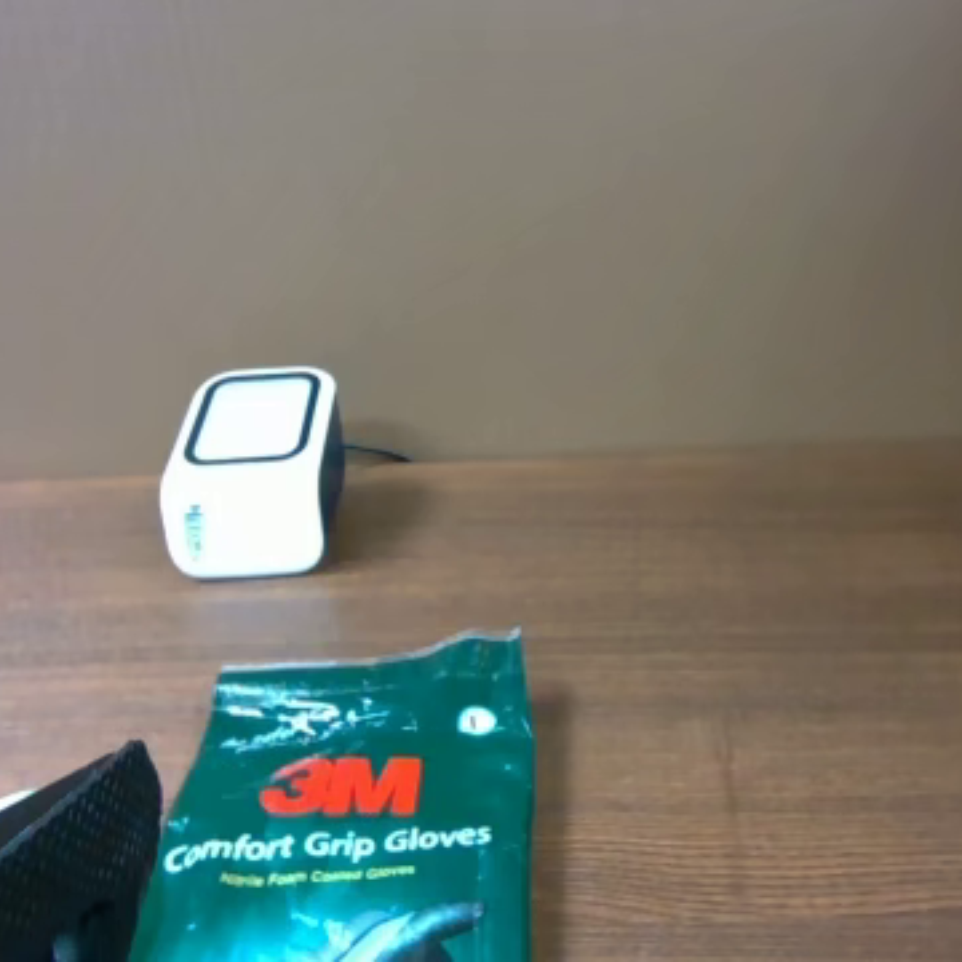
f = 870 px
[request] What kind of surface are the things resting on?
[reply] They are resting on a brown surface with a wood grain.
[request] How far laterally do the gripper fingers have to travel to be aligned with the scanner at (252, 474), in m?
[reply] left 0.183
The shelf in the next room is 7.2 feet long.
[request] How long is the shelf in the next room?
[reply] 7.2 feet
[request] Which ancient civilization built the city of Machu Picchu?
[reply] The Inca
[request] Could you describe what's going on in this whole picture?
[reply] A white, rounded device with a square dark-rimmed panel sits toward the back left, with a thin black cable behind it. In front of it lies a green 3M packet, and a dark textured gripper finger pokes in at the lower left. Behind everything is a plain brownish-grey wall, and the right side is mostly empty.
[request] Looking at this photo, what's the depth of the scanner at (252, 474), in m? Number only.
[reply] 0.481
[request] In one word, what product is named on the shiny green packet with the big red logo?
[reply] Gloves
